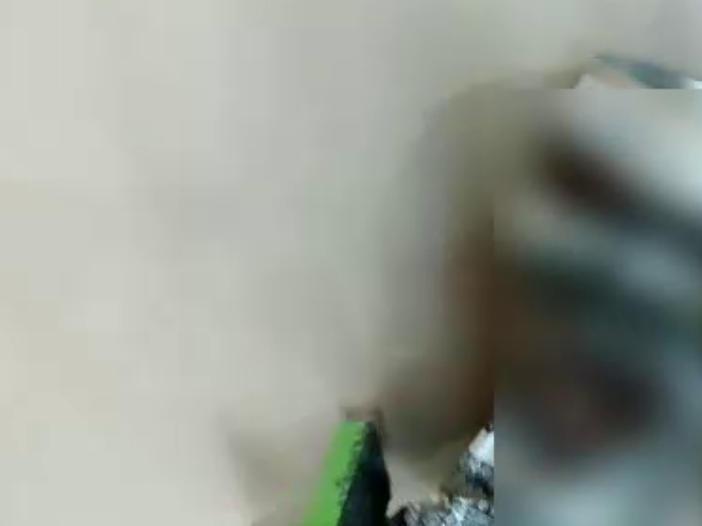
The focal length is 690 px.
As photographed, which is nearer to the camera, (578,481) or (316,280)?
(578,481)

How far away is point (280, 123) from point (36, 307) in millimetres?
89

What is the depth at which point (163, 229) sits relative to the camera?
15.3 centimetres

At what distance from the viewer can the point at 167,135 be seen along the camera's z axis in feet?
0.473

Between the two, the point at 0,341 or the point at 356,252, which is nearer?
the point at 356,252

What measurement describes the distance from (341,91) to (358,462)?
73mm

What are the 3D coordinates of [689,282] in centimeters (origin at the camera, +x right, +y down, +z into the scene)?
(4.8, 0.3, 8.9)

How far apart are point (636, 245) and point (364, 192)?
0.061 meters

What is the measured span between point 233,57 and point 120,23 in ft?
0.093

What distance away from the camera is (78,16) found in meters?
0.139

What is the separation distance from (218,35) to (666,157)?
90 mm

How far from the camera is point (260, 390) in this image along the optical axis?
16.4cm

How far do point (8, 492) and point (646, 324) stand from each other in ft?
0.705

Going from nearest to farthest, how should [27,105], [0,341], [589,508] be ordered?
1. [589,508]
2. [27,105]
3. [0,341]

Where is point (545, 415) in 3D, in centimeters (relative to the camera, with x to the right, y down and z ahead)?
(2.9, 2.3, 10.0)

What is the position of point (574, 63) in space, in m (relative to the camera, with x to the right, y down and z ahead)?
(0.041, -0.037, 0.118)

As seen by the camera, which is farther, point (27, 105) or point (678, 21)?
point (27, 105)

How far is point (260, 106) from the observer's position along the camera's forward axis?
0.449 ft

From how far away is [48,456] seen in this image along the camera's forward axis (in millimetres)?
197

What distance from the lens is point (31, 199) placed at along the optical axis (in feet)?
0.526

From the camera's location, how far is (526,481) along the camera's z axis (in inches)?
4.05

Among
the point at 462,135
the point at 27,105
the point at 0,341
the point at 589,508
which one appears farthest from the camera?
the point at 0,341

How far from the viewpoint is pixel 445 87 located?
126 mm
